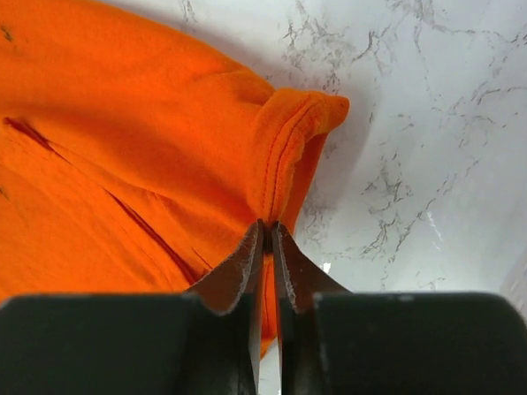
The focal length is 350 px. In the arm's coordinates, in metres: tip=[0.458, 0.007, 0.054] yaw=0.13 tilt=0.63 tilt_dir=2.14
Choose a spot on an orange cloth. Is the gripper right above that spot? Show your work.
Orange cloth: at (141, 147)
Going straight down, the gripper lands at: (285, 207)
Gap right in the picture ≈ -0.083 m
Gap up in the picture ≈ 0.026 m
Picture right, in the arm's axes = (cos(yaw), sin(yaw)) = (cos(0.13), sin(0.13)) = (0.992, 0.130)
Picture up, in the arm's axes = (-sin(yaw), cos(yaw)) = (-0.130, 0.992)
Move = gap right · picture right + gap up · picture up = -0.083 · (0.992, 0.130) + 0.026 · (-0.130, 0.992) = (-0.086, 0.015) m
Target = tip + move = (0.458, 0.007) + (-0.086, 0.015) = (0.372, 0.022) m
Length of the move = √((-0.086)² + 0.015²) = 0.087 m
Lined up (within 0.02 m)? 0.087 ≥ 0.02, so no
